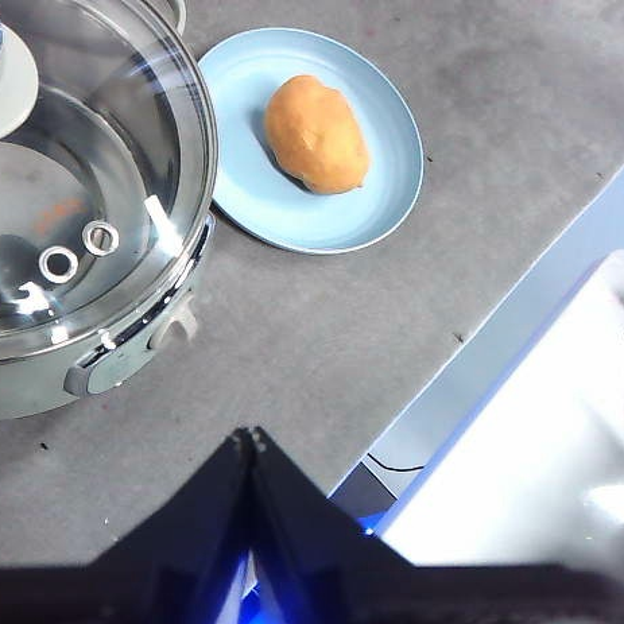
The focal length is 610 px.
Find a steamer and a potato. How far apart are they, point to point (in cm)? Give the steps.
Steamer: at (11, 379), depth: about 28.3 cm
Potato: at (316, 132), depth: about 45.1 cm
Gap in the image plane: about 23.0 cm
Depth gap = 45.1 - 28.3 = 16.8 cm
Distance = sqrt(gap in the image plane^2 + depth gap^2) = sqrt(23.0^2 + 16.8^2) = 28.5 cm
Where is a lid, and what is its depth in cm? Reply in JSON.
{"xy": [11, 202], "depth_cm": 39.1}
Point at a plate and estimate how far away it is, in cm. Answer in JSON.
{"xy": [387, 202], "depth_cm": 49.9}
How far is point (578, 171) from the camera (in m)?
0.57
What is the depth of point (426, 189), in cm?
52.3
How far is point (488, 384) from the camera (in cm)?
47.6
